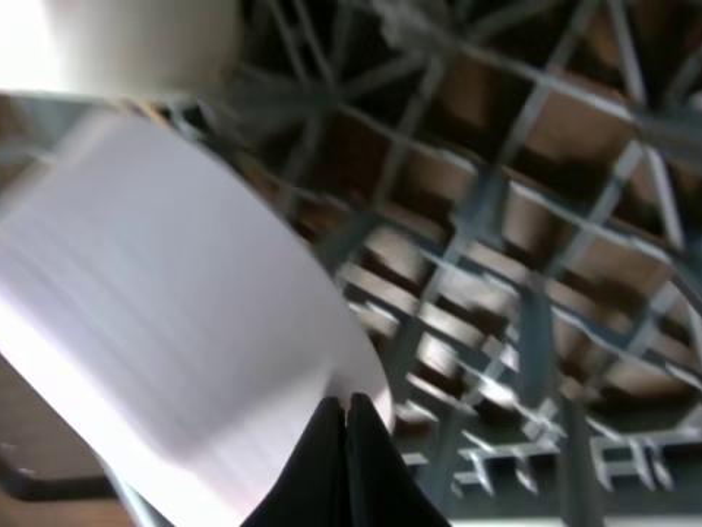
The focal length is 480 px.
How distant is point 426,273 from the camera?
0.711 feet

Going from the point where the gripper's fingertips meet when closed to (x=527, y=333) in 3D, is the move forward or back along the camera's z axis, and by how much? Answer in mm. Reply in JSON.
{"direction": "forward", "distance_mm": 68}

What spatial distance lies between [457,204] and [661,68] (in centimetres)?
8.2

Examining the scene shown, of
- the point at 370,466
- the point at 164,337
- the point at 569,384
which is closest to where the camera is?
the point at 370,466

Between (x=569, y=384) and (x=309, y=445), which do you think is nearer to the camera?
(x=309, y=445)

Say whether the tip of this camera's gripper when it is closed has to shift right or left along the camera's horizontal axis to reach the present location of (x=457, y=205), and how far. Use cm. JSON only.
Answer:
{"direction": "right", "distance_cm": 4.8}

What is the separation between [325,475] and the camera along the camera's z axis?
6.6 centimetres

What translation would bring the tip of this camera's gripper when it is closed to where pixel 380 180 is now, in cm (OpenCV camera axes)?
(1.7, -7.0, 11.2)

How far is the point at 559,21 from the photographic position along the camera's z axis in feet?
0.53

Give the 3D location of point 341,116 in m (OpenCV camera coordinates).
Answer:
(-0.004, -0.061, 0.198)

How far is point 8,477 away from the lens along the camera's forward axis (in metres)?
0.40

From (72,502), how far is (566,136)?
1.433ft

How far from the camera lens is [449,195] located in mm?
201

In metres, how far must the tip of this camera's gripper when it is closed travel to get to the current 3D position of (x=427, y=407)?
0.15

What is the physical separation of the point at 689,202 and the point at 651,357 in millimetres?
61

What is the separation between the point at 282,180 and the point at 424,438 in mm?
146

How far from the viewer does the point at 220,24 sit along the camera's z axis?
0.587ft

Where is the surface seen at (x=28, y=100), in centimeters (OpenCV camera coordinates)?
(-12.9, -6.5, 18.3)

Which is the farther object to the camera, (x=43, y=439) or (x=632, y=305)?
(x=43, y=439)

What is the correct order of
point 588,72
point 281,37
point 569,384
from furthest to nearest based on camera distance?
1. point 569,384
2. point 281,37
3. point 588,72

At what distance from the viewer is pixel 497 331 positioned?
21.7 centimetres

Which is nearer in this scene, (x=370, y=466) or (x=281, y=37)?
(x=370, y=466)

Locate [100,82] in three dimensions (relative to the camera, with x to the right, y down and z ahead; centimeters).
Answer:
(-8.0, -5.8, 14.8)

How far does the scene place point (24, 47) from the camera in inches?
5.09

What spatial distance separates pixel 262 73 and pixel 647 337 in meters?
0.18

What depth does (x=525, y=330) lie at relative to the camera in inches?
6.50
